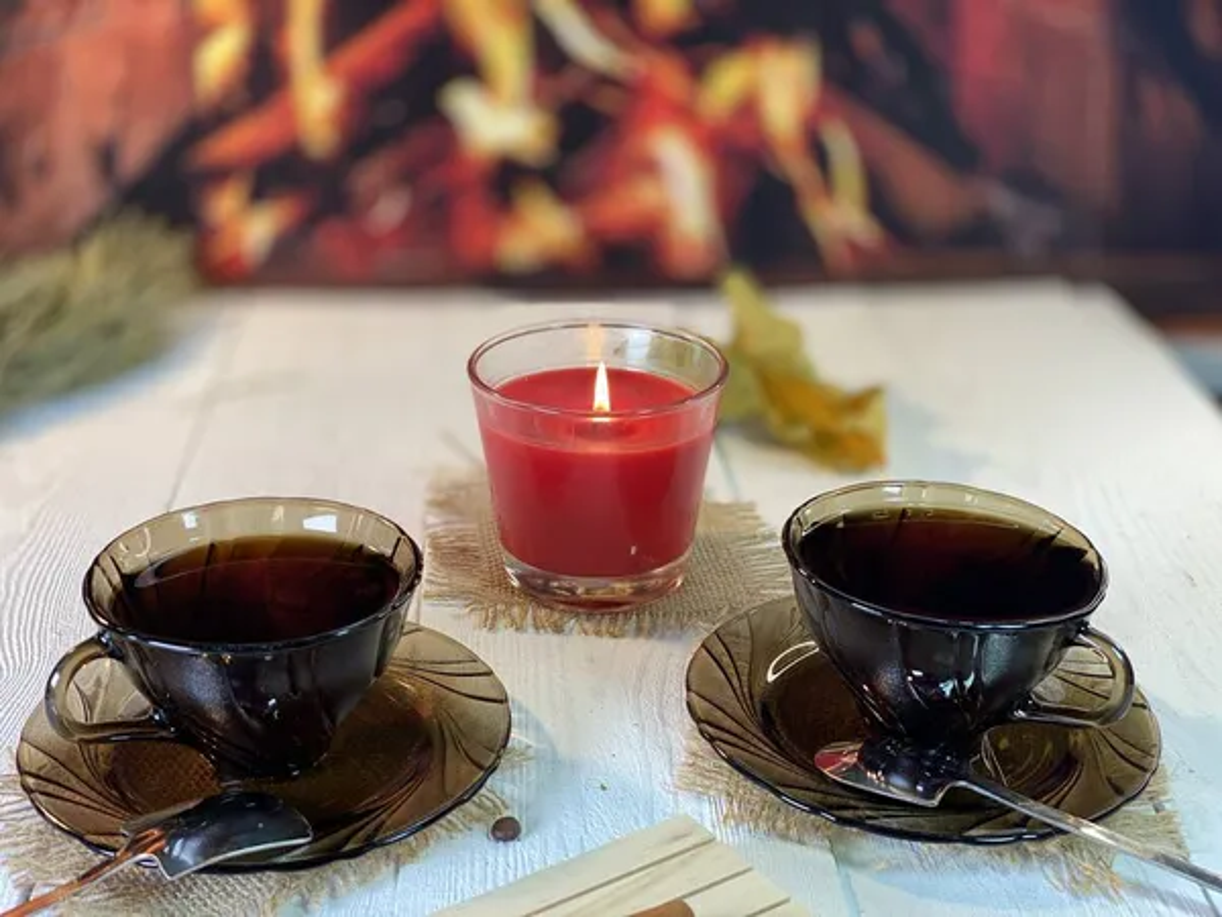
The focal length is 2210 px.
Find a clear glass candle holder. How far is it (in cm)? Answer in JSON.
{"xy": [597, 455], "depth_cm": 71.7}
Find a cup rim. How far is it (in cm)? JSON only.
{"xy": [265, 644], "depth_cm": 59.1}
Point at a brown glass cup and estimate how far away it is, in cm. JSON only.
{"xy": [241, 677], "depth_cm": 59.2}
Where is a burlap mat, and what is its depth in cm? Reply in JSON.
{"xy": [907, 854], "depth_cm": 60.8}
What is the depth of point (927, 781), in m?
0.61
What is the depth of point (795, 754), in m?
0.63
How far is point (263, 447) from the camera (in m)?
0.89
